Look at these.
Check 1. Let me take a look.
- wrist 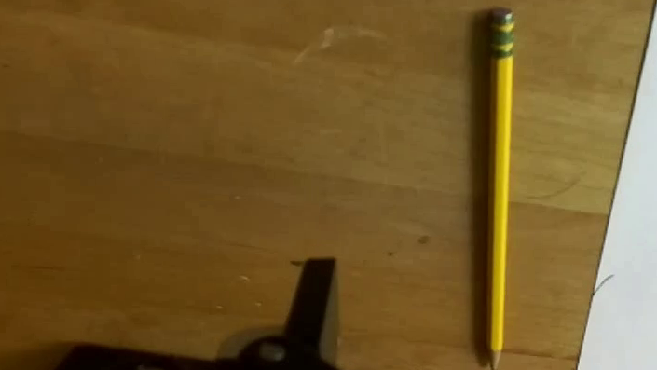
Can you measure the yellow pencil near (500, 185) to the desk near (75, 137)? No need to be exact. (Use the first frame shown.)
6 inches
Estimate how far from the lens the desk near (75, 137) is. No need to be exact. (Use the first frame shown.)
10 inches
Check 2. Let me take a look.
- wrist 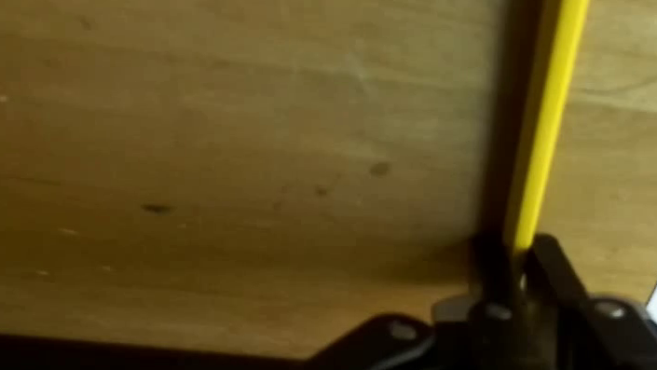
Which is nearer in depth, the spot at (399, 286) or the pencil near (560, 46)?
the pencil near (560, 46)
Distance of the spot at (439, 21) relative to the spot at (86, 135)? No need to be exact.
3 inches
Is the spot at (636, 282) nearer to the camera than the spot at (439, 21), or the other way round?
the spot at (439, 21)
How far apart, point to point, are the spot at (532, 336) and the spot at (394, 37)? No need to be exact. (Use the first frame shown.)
6 inches
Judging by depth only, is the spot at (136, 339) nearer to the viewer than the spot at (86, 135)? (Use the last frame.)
no
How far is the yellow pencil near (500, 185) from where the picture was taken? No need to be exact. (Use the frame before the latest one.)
10 inches
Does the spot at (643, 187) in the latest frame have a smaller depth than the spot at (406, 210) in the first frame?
yes
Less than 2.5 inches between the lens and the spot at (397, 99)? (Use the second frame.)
no
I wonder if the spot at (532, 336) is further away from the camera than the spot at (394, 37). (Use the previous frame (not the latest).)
yes
